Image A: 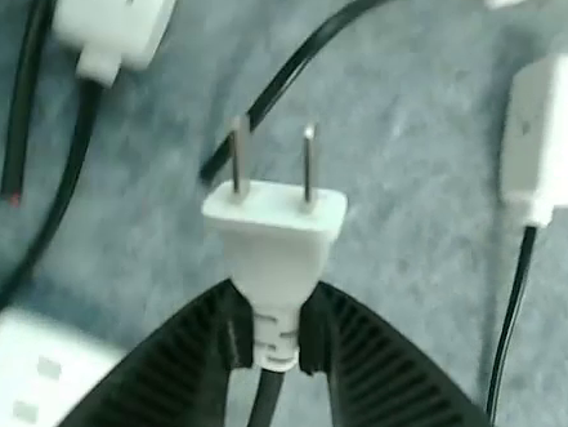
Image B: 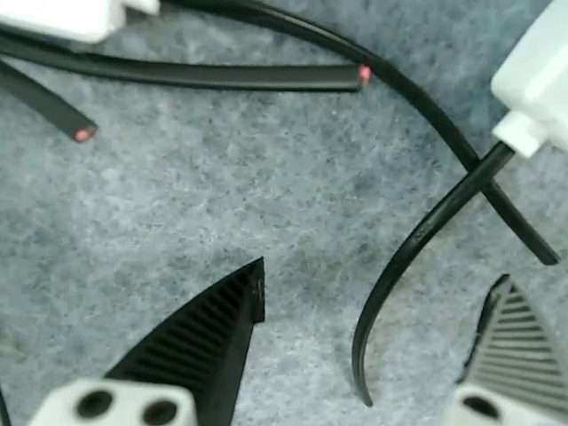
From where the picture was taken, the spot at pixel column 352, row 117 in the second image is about 10.9 cm away.
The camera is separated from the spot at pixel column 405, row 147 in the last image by 11.3 cm.
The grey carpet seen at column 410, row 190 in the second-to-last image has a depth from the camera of 20.6 cm.
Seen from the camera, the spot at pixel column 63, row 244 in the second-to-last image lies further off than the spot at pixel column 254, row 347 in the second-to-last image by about 6.9 cm.
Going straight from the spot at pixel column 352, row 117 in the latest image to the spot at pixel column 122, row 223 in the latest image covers 7.5 cm.
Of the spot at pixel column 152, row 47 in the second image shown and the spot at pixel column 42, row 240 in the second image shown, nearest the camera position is the spot at pixel column 152, row 47 in the second image shown.
